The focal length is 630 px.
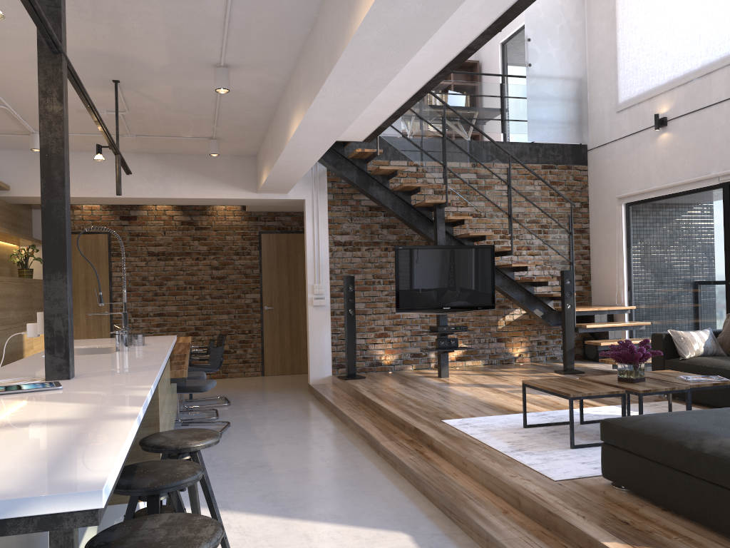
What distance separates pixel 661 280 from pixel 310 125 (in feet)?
16.6

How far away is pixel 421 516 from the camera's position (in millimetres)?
3481

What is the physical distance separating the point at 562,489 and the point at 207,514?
77.5 inches

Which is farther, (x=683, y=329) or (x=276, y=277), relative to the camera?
(x=276, y=277)

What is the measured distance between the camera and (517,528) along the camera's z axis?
3020 millimetres

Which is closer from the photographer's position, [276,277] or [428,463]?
[428,463]

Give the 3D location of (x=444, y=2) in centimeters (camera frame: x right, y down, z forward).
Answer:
(32, -114, 257)

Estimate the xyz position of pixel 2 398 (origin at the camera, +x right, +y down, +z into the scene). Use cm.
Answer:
(-130, 41, 227)

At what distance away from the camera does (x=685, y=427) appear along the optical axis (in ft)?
9.67

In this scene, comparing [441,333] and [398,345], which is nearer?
[441,333]

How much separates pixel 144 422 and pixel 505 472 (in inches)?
77.8

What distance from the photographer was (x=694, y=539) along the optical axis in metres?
2.60

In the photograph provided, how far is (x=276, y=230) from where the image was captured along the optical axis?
9361mm

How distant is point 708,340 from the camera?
558 cm

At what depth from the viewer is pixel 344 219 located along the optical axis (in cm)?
783

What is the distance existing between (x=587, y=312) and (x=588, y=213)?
166 centimetres

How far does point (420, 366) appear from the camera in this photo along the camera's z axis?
806cm

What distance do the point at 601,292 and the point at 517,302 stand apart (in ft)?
4.68

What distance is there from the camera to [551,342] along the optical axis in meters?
8.54

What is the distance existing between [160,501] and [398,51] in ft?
7.46

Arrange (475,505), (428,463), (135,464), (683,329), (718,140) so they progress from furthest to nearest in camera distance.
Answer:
(683,329) → (718,140) → (428,463) → (475,505) → (135,464)

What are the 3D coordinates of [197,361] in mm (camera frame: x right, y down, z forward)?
(-2406, 1112, 9058)

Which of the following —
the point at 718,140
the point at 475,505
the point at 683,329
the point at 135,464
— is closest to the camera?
the point at 135,464
